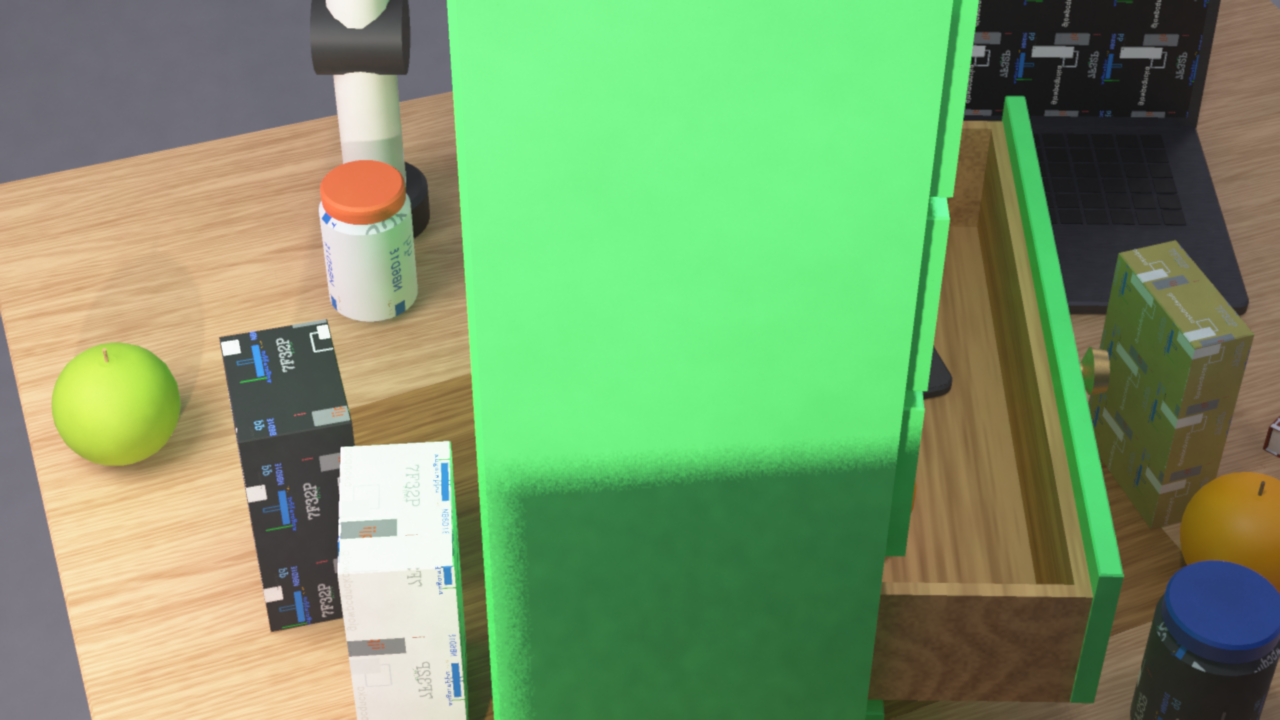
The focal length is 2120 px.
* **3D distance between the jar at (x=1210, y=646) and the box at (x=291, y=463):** 51.4cm
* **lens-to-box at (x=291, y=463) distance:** 119.3cm
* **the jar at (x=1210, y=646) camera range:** 113.8cm
